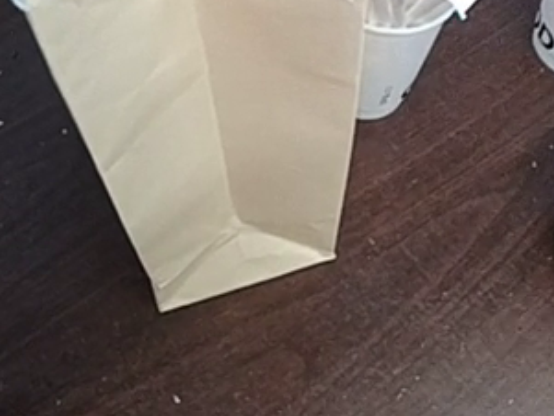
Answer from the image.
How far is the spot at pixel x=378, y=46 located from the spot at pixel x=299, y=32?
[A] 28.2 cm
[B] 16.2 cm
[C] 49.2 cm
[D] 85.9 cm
[B] 16.2 cm
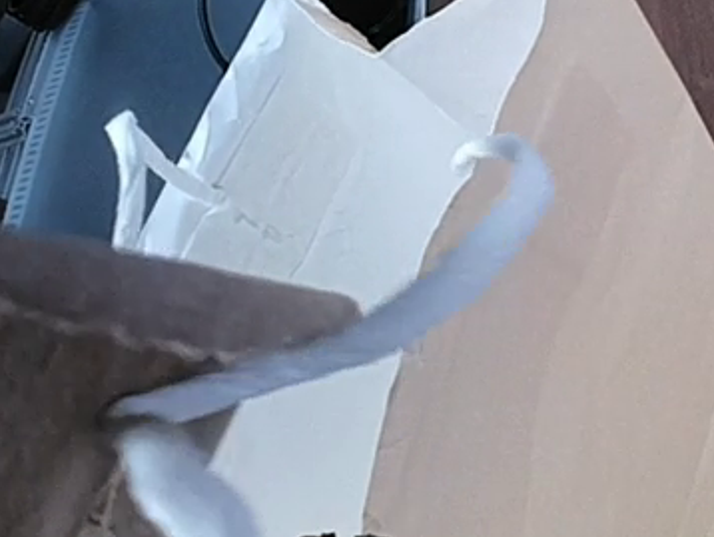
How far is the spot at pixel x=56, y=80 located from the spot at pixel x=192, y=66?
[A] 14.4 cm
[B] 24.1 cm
[B] 24.1 cm
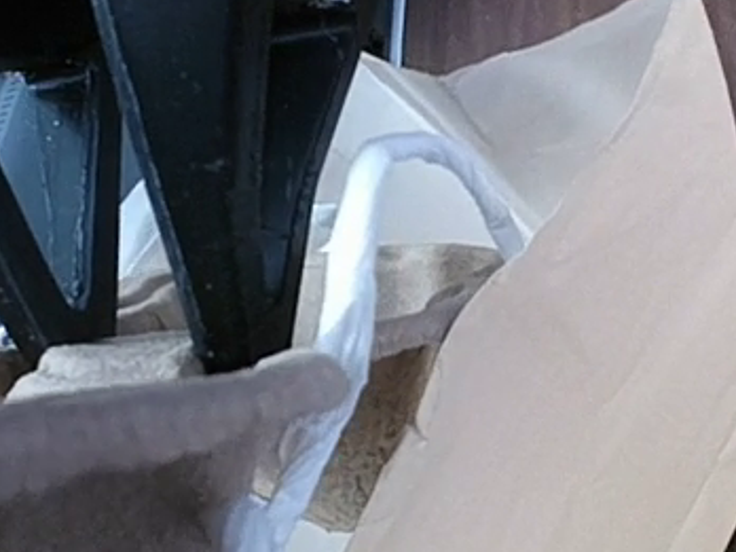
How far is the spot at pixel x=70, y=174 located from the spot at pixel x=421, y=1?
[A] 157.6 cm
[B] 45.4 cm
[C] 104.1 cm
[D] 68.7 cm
[B] 45.4 cm
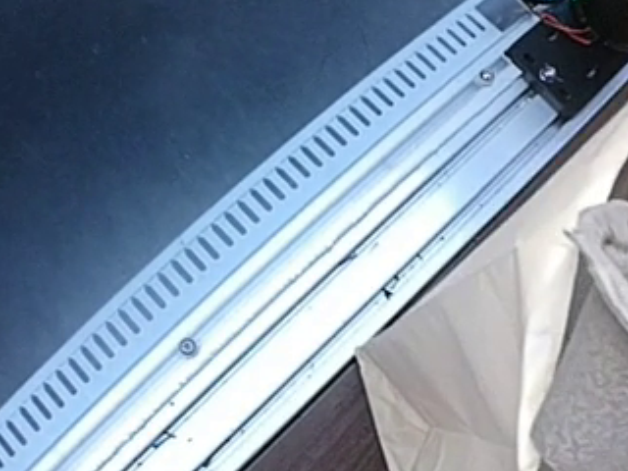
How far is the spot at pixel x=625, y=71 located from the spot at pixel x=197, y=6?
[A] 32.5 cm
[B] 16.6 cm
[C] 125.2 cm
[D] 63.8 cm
[A] 32.5 cm
